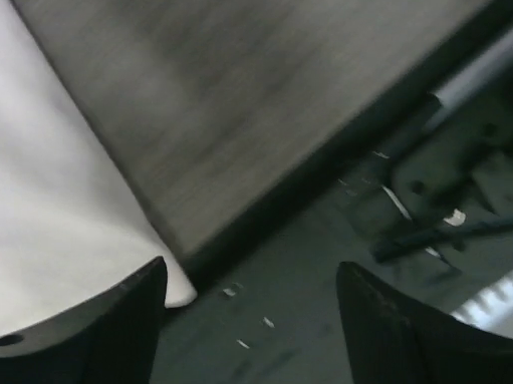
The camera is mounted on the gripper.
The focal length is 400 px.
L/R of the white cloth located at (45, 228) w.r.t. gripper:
left
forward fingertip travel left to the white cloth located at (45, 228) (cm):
3
